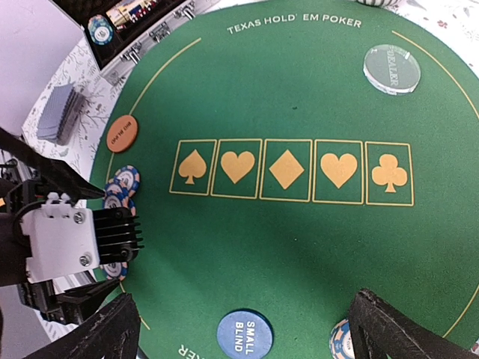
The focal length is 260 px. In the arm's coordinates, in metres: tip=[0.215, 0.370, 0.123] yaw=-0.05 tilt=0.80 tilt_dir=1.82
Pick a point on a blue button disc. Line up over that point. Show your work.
Blue button disc: pixel (245, 332)
Where the gripper would land: (282, 282)
Offset right in the picture ≈ -0.031 m
Offset up in the picture ≈ -0.044 m
Picture right, in the arm's axes = (cos(yaw), sin(yaw)) = (cos(-0.05), sin(-0.05)) = (0.999, -0.050)
Picture up, in the arm's axes = (-sin(yaw), cos(yaw)) = (0.050, 0.999)
Move = offset right × picture right + offset up × picture up = -0.031 × (0.999, -0.050) + (-0.044) × (0.050, 0.999) = (-0.033, -0.042) m
Goal = tip + move = (0.215, 0.370) + (-0.033, -0.042) = (0.182, 0.328) m
Distance to move = √((-0.033)² + (-0.042)²) = 0.053 m
Lined up to begin with (within 0.02 m)? 0.053 ≥ 0.02, so no
